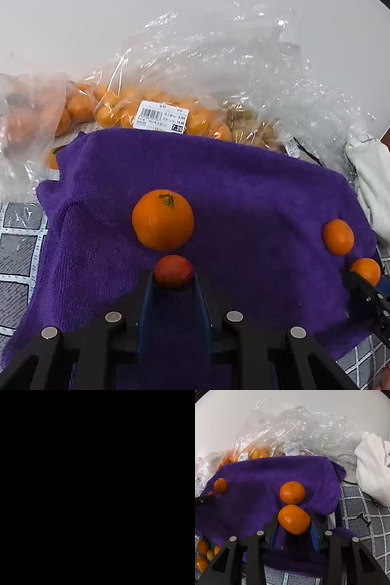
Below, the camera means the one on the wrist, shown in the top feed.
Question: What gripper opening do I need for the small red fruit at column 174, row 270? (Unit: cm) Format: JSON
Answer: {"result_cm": 2.2}

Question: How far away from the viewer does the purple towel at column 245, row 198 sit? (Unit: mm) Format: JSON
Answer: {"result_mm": 202}

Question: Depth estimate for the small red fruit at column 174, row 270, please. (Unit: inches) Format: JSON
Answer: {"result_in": 4.5}

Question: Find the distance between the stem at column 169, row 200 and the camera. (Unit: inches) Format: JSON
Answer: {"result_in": 5.3}

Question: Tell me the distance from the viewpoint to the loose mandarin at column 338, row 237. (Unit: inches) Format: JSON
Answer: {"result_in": 6.8}

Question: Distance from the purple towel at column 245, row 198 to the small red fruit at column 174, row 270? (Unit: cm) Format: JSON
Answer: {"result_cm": 12.4}

